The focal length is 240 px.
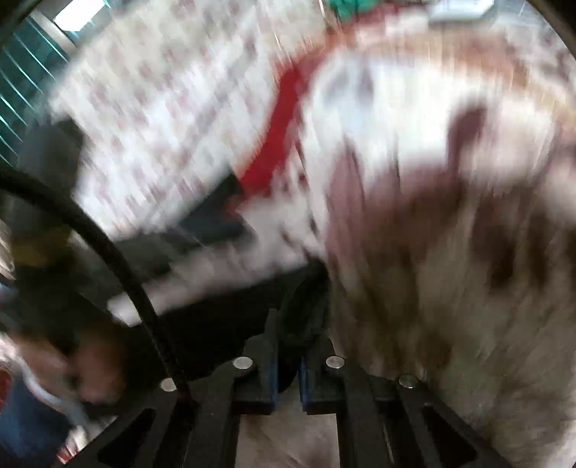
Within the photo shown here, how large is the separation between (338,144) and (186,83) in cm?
35.5

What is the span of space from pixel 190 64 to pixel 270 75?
177 millimetres

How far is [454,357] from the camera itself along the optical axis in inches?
2.54

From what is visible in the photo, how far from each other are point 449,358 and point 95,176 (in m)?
0.613

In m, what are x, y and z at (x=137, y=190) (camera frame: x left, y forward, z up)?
(0.283, 0.375, 0.089)

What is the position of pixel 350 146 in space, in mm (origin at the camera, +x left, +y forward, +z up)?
(-44, 155, 63)

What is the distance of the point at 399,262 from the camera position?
0.109 meters

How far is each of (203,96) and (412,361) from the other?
435mm

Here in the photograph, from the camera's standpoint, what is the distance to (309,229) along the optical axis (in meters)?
0.212

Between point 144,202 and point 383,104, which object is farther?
point 144,202

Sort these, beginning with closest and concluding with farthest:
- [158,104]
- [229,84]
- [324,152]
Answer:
[324,152]
[229,84]
[158,104]

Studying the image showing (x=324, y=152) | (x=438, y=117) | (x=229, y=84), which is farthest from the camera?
(x=229, y=84)

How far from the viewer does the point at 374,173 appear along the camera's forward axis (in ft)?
0.426

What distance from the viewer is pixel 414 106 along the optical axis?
3.97 inches

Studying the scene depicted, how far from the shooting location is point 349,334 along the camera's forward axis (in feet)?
0.451

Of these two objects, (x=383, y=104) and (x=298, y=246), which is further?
(x=298, y=246)

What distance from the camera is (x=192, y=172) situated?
1.200 feet

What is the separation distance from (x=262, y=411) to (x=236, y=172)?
358 mm

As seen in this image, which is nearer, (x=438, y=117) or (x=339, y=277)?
(x=438, y=117)

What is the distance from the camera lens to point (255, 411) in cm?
6.2

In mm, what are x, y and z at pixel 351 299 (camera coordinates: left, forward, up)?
(-42, 144, -42)

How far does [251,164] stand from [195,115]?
137 mm

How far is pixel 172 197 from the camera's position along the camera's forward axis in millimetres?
379
